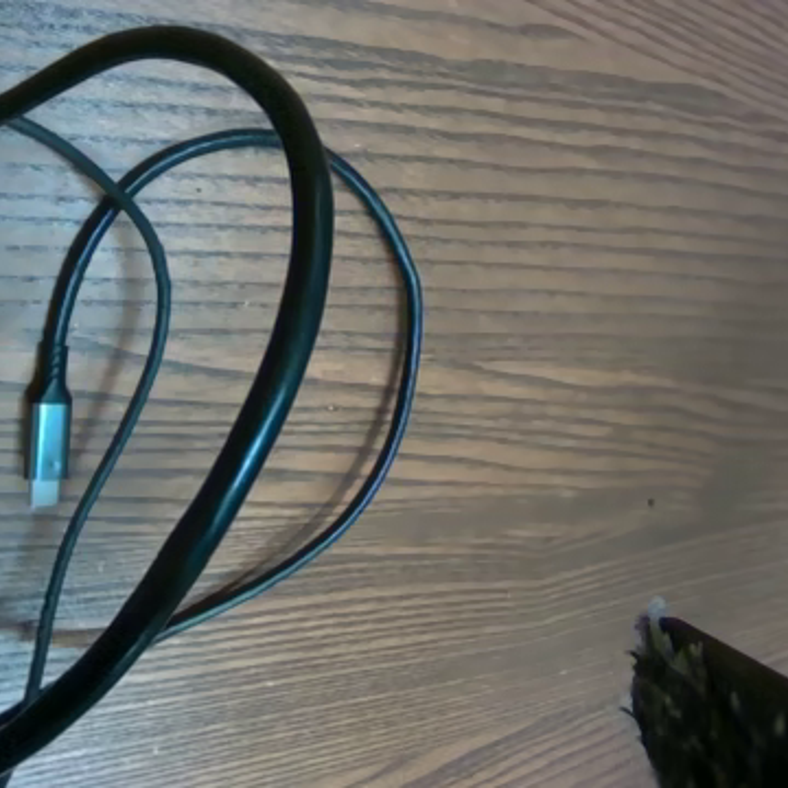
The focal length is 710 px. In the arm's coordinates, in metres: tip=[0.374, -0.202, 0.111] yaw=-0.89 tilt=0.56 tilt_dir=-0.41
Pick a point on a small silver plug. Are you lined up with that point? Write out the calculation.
Small silver plug: at (47, 441)
Going straight down, the gripper lands at: (86, 438)
Gap right in the picture ≈ -0.011 m
Gap up in the picture ≈ 0.002 m
Picture right, in the arm's axes = (cos(yaw), sin(yaw)) = (cos(-0.89), sin(-0.89)) = (0.629, -0.777)
Picture up, in the arm's axes = (-sin(yaw), cos(yaw)) = (0.777, 0.629)
Move = gap right × picture right + gap up × picture up = -0.011 × (0.629, -0.777) + 0.002 × (0.777, 0.629) = (-0.005, 0.010) m
Goal = tip + move = (0.374, -0.202) + (-0.005, 0.010) = (0.369, -0.192) m
Distance to move = √((-0.005)² + 0.010²) = 0.011 m
Lined up (within 0.02 m)? 0.011 < 0.02, so yes
